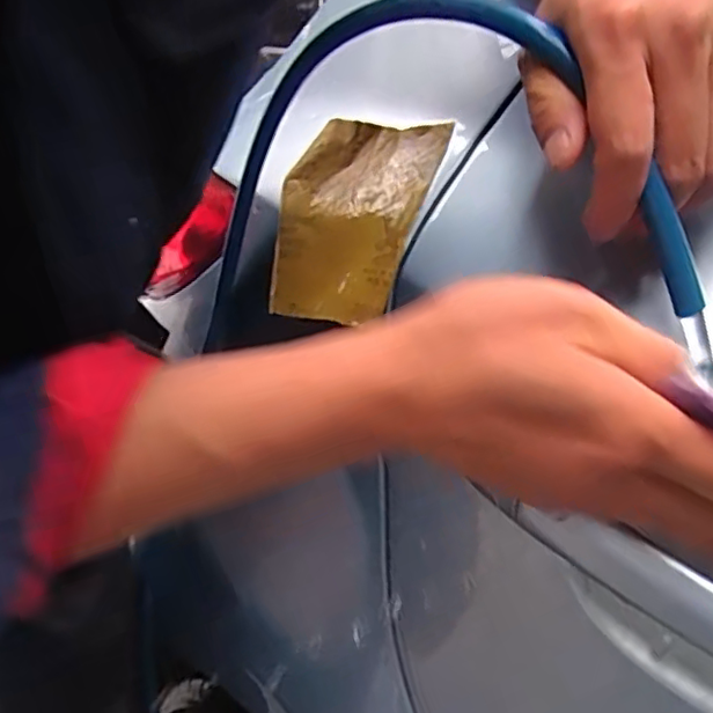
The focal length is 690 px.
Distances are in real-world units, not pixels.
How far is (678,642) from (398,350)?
18.4cm

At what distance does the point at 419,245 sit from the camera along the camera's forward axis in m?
0.39

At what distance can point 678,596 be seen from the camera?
0.942 ft

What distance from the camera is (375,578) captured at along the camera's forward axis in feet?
1.42

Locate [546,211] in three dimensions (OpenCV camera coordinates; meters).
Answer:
(0.101, -0.077, 0.363)

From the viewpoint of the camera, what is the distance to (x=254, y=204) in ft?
1.55

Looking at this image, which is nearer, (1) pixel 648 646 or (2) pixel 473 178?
(1) pixel 648 646

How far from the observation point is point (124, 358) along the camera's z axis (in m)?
0.25

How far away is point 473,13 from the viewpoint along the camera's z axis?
0.30 metres

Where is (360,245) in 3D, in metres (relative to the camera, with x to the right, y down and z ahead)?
(0.002, -0.066, 0.409)

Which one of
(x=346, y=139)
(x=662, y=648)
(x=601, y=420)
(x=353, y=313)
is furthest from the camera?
(x=346, y=139)

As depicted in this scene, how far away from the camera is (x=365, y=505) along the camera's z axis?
427 millimetres

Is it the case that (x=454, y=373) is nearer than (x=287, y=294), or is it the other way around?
(x=454, y=373)

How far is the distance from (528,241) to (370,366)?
0.16 meters

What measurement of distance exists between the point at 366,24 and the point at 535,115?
0.12 m

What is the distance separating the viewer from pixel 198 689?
727 millimetres

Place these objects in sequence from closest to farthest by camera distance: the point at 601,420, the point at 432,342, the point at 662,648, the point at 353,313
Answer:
the point at 601,420
the point at 432,342
the point at 662,648
the point at 353,313

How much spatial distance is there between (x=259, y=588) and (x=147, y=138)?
347 mm

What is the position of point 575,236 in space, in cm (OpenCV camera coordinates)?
(11.1, -6.0, 34.7)

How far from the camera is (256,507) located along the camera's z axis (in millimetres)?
507

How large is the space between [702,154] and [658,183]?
0.063ft

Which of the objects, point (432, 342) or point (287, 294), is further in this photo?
point (287, 294)

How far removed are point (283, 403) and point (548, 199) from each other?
0.658 feet
